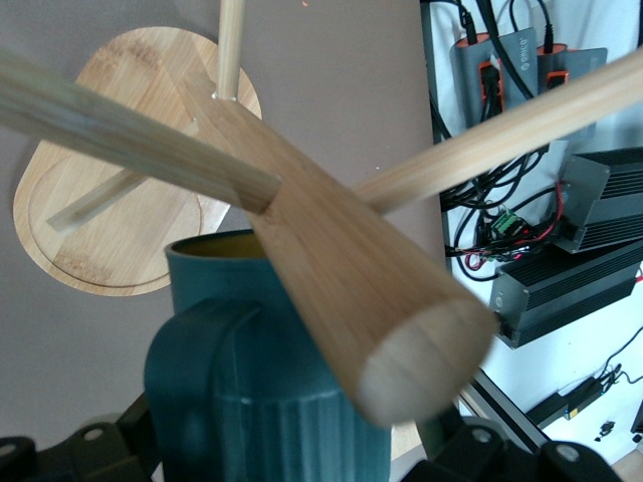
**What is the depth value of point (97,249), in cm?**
About 30.6 centimeters

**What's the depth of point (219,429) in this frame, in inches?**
About 3.6 inches

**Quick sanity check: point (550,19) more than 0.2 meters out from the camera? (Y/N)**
Y

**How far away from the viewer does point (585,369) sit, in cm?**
About 86.1 centimeters

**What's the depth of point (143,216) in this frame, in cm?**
About 30.7 centimeters

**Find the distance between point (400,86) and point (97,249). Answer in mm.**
About 292 millimeters

